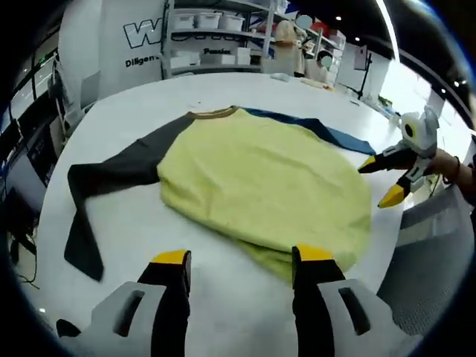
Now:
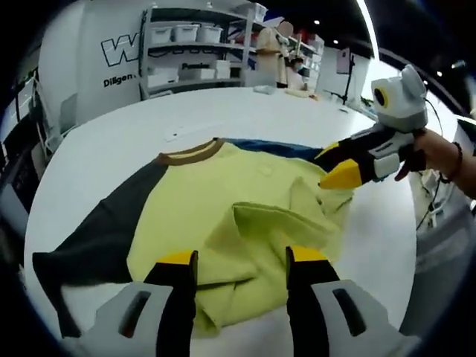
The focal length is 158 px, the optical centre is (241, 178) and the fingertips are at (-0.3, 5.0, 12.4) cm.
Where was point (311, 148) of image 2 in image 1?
[308, 118]
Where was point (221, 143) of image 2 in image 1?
[236, 109]
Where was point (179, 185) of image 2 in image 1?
[202, 133]
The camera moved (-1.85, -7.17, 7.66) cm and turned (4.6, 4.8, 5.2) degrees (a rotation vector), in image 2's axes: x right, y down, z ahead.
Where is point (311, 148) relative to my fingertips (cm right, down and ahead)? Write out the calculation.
In image 1: (308, 118)
Lens distortion: too large to triangulate
Depth ≈ 29.9 cm
Right of the camera ≈ 14.3 cm
Down from the camera ≈ -6.2 cm
From the fingertips = (right, down, depth) − fingertips = (14.3, -6.2, 29.9) − (-0.3, 5.0, 12.4) = (14.6, -11.2, 17.5) cm
Is that point where the fingertips would close? no
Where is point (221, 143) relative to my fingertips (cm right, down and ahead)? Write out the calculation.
In image 1: (236, 109)
Lens distortion: too large to triangulate
Depth ≈ 30.4 cm
Right of the camera ≈ -4.0 cm
Down from the camera ≈ -6.9 cm
From the fingertips = (right, down, depth) − fingertips = (-4.0, -6.9, 30.4) − (-0.3, 5.0, 12.4) = (-3.7, -11.9, 18.0) cm
Is that point where the fingertips would close? no
